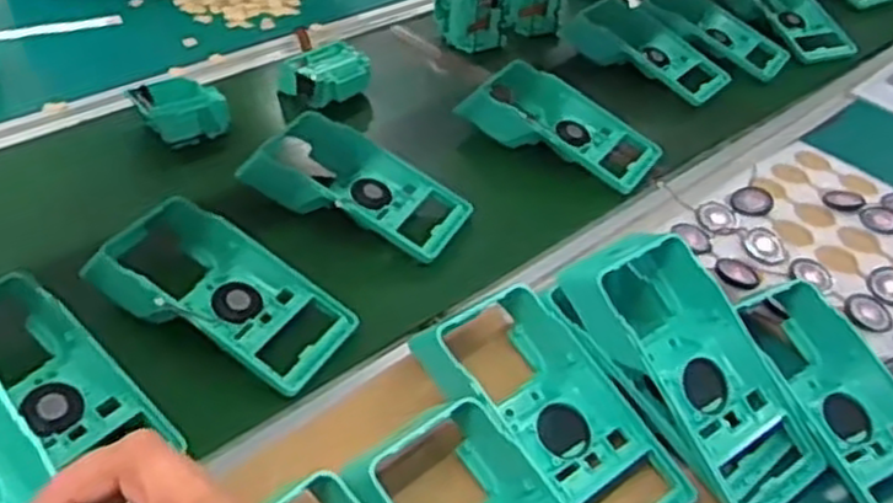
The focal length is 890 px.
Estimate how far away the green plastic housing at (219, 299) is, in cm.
62.0
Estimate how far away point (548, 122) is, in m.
0.821
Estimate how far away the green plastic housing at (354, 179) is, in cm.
74.3
